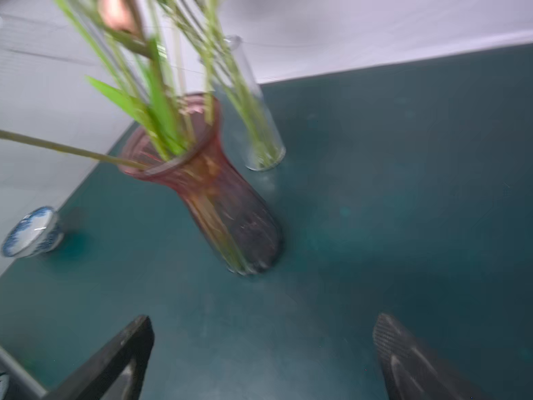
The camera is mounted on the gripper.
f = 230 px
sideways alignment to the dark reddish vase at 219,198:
Left by 1.7in.
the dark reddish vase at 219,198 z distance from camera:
9.3in.
